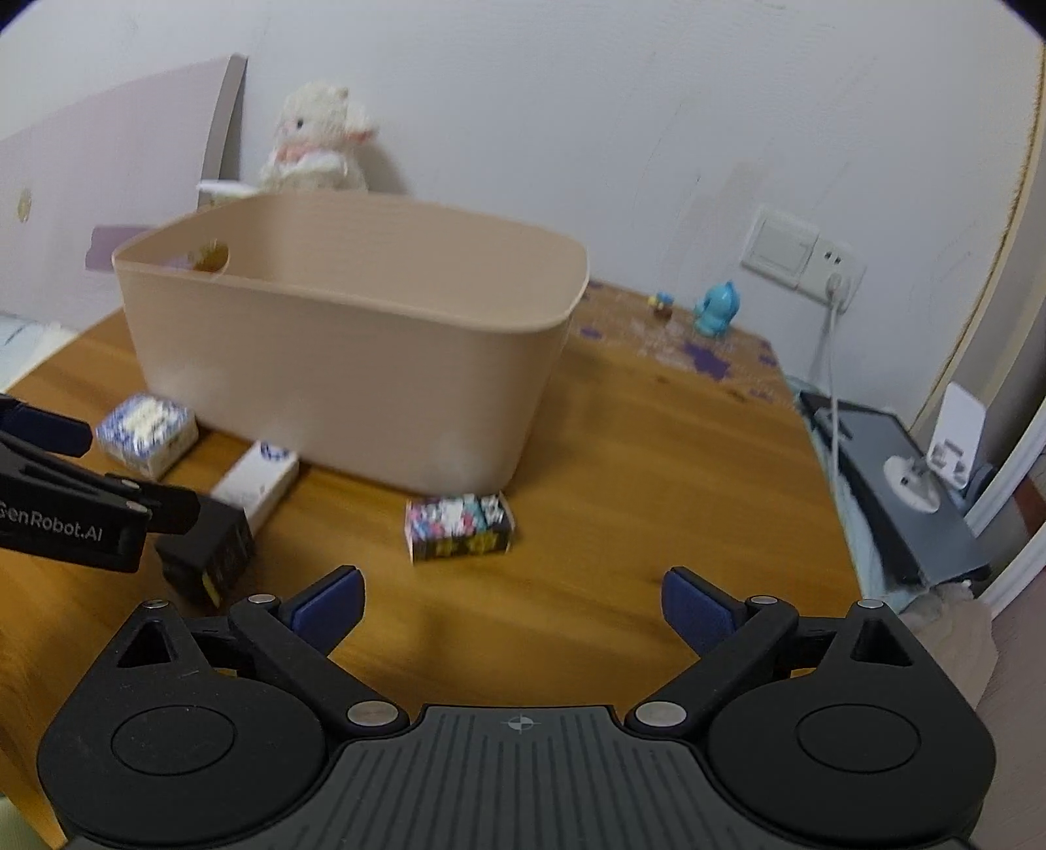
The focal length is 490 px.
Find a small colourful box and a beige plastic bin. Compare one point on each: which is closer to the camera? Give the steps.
Small colourful box: pixel (461, 527), depth ~ 23.3 cm
Beige plastic bin: pixel (347, 367), depth ~ 20.9 cm
Depths: 20.9 < 23.3
Answer: beige plastic bin
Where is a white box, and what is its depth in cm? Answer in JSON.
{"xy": [259, 481], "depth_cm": 23.8}
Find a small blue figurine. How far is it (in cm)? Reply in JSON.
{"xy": [716, 318], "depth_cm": 54.0}
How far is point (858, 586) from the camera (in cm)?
28.1
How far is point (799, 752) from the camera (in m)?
0.04
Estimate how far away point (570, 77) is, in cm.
46.1
